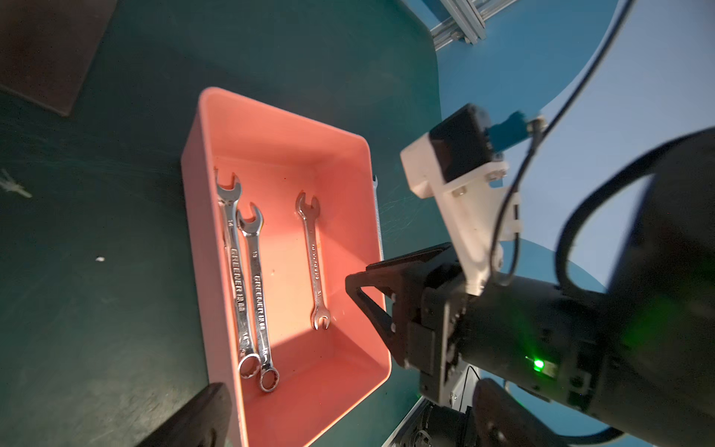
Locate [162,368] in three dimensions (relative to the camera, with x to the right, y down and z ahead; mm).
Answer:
(-145, 97, 188)

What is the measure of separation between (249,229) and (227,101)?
0.112m

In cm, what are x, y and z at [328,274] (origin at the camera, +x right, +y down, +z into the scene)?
(-3.1, 4.9, 30.5)

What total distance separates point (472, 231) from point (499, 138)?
0.152ft

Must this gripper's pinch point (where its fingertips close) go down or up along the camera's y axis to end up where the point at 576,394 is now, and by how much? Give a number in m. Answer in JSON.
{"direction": "down", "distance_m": 0.018}

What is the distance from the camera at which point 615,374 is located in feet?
0.339

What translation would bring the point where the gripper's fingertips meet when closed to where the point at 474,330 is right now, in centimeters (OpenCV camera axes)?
(6.7, 0.1, 4.4)

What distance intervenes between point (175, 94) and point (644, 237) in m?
0.290

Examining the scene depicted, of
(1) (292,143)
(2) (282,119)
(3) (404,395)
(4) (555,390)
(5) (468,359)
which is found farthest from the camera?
(3) (404,395)

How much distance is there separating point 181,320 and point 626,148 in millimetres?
714

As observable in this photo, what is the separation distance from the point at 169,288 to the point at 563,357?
0.828ft

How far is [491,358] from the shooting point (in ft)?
0.443

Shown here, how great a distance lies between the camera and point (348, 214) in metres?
0.277

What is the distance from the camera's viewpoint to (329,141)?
24.1cm

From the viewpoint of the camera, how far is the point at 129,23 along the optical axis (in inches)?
7.21

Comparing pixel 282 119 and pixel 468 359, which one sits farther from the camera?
pixel 282 119

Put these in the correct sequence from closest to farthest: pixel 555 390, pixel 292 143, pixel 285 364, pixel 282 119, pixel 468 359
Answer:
1. pixel 555 390
2. pixel 468 359
3. pixel 282 119
4. pixel 292 143
5. pixel 285 364

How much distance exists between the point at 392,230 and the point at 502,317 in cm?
28.2

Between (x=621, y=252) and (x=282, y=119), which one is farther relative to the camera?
(x=282, y=119)

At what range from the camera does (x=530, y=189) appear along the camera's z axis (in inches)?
21.03

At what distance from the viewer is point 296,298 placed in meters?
0.277

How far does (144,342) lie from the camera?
0.594ft

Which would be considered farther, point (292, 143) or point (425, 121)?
point (425, 121)

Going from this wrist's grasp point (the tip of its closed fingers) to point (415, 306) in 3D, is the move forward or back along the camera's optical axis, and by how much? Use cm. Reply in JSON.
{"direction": "forward", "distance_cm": 5.3}

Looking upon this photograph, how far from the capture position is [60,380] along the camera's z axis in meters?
0.152

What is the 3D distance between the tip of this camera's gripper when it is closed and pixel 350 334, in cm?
20.8

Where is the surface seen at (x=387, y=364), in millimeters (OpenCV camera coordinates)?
(35, 130, 262)
